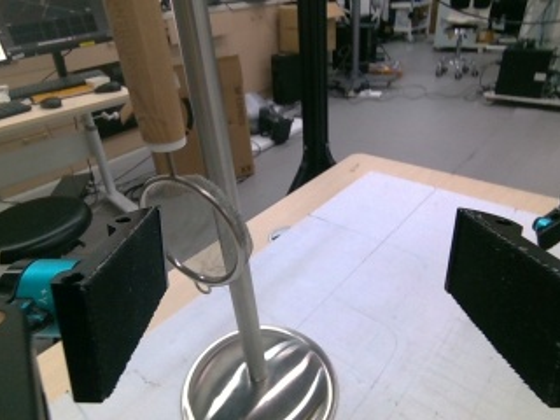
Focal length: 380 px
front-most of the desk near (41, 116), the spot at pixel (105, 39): The desk near (41, 116)
